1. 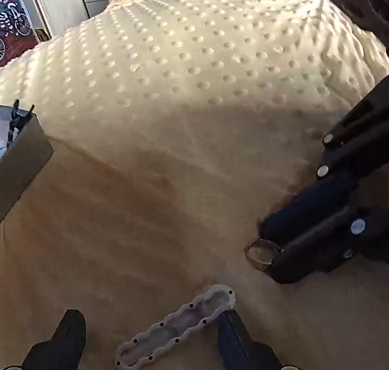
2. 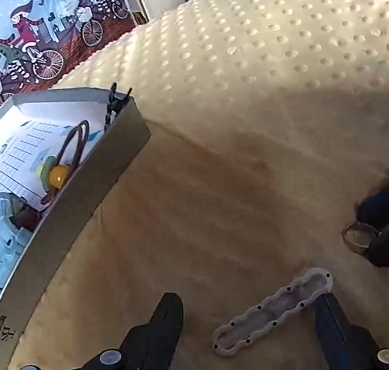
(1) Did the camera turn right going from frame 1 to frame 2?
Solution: No
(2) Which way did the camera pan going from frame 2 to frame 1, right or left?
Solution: Right
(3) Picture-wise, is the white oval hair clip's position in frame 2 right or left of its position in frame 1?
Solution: Right
